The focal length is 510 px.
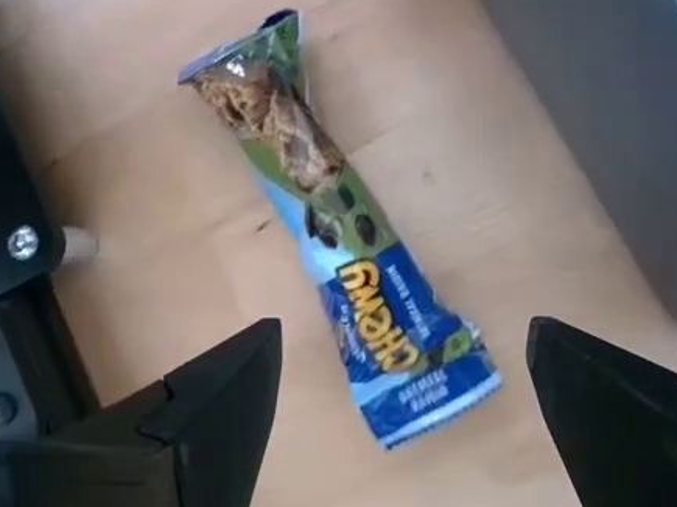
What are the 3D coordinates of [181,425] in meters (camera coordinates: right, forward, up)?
(-0.019, 0.061, -0.021)

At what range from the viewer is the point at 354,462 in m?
0.158

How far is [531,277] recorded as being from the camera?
0.497ft

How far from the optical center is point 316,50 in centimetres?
16.2

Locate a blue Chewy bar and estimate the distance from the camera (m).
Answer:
(336, 232), 0.135 m

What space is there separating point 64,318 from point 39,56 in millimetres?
91

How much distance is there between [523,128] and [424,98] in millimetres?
32

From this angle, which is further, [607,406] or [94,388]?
[94,388]

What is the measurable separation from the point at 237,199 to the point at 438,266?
0.068 meters

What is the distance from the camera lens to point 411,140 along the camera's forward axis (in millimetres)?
157

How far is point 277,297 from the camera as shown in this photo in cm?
16.2

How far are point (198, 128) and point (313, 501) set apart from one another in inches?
4.97

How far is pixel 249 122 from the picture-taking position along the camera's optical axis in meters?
0.137

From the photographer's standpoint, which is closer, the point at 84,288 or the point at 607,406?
the point at 607,406

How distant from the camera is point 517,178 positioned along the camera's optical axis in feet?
0.501

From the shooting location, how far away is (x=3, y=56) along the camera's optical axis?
0.176 meters

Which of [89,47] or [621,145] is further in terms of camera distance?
[89,47]

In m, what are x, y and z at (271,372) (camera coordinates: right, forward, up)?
(-0.013, 0.095, -0.022)
